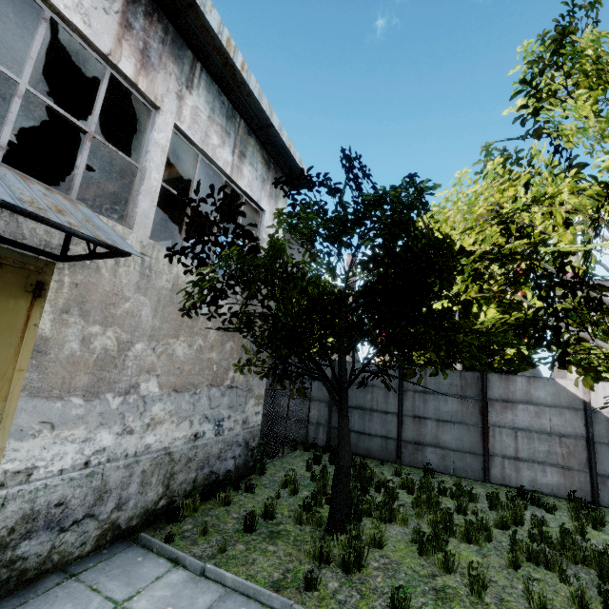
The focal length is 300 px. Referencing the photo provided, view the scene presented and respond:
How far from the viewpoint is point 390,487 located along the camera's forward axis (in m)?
8.27

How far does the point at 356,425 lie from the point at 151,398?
29.5 feet

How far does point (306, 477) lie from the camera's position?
9359 mm

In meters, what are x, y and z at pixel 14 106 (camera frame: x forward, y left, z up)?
(4.12, 3.92, 2.68)

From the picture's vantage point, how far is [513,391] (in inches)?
424

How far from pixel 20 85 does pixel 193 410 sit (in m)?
6.22

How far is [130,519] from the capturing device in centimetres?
552

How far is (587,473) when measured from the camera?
31.3ft

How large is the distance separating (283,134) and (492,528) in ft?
38.6

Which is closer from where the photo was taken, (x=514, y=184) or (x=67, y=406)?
(x=514, y=184)

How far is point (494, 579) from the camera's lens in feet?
17.3

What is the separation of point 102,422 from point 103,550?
212 centimetres

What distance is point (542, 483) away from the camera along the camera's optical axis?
9.92 m

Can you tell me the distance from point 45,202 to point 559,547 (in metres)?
10.6

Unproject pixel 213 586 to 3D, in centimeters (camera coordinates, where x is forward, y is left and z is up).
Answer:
(447, 133, -414)

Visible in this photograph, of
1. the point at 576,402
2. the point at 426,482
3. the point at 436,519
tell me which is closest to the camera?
the point at 436,519

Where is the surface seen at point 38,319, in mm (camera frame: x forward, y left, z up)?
(4215, 3681, -204)

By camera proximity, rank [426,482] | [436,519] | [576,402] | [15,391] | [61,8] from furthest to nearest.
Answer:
[576,402] → [426,482] → [436,519] → [61,8] → [15,391]

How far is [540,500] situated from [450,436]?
295cm

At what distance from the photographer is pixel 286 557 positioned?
533 cm

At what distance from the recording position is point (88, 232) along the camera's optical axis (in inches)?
132

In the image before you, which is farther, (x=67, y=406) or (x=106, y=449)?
(x=106, y=449)
